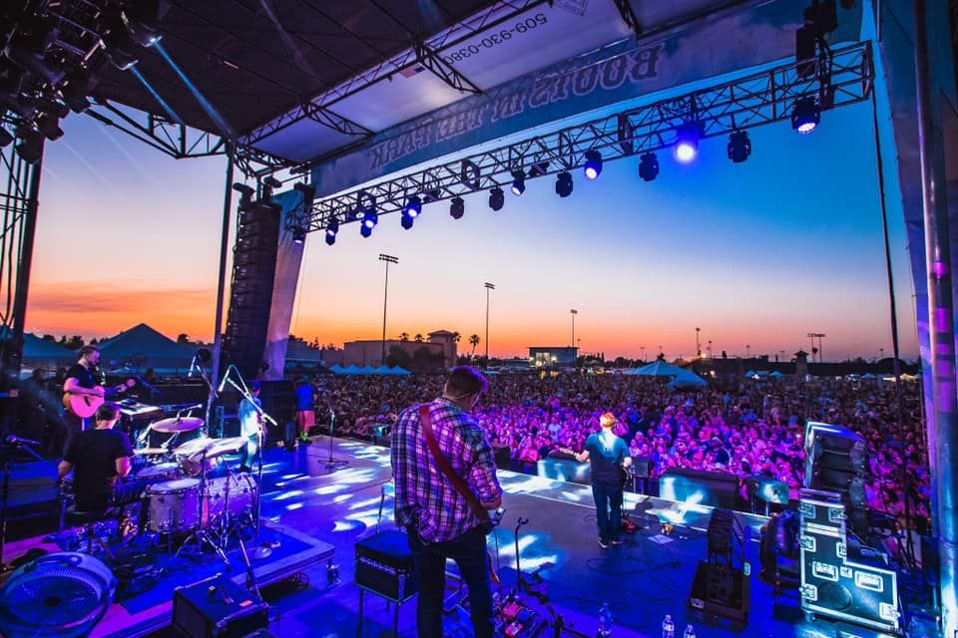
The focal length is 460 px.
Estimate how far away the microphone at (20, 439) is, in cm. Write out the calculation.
Edge pixels: (5, 437), (40, 443)
Physical span parallel to the image plane ≈ 27.7 cm
Span in the image = √((40 − 5)² + (443 − 437)²) = 36 px
Depth = focal length × physical span / span in the image = 460 × 27.7 / 36 = 353.9 cm
